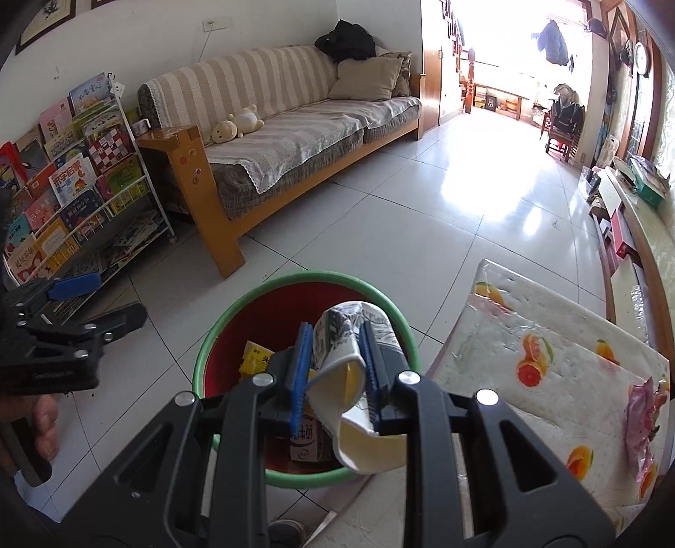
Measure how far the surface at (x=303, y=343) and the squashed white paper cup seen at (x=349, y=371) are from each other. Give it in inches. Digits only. 0.8
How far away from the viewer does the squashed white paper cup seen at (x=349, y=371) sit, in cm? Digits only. 8.9
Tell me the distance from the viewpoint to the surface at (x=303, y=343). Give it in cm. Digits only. 9.7
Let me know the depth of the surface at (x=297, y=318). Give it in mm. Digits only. 347
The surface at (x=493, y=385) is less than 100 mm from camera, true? no
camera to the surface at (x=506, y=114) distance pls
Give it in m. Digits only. 3.068
